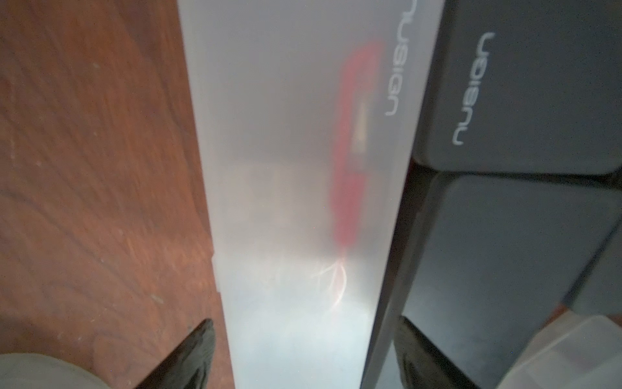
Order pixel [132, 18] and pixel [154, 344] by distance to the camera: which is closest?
Pixel [132, 18].
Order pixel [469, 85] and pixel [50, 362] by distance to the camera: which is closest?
Pixel [469, 85].
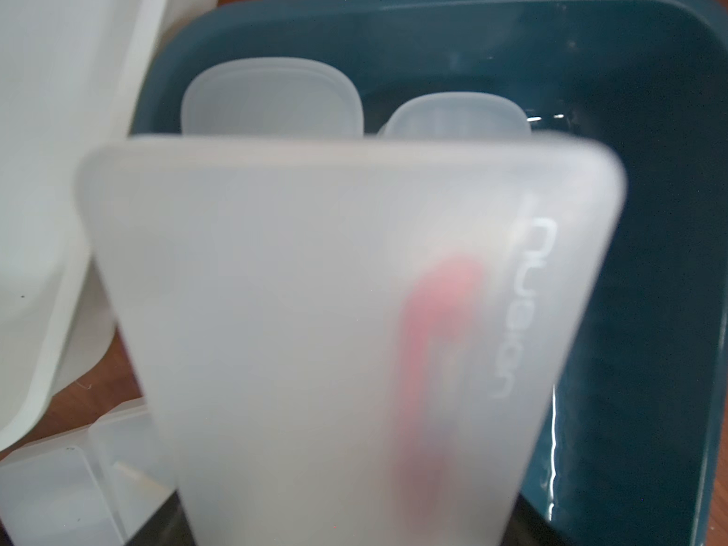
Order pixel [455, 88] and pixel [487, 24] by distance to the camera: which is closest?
Pixel [487, 24].
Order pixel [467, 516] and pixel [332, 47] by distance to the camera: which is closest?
Pixel [467, 516].
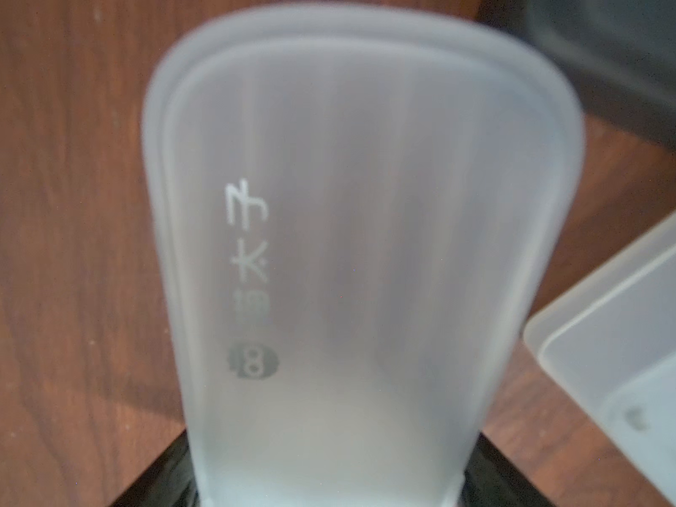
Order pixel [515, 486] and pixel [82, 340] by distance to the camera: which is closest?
Pixel [515, 486].
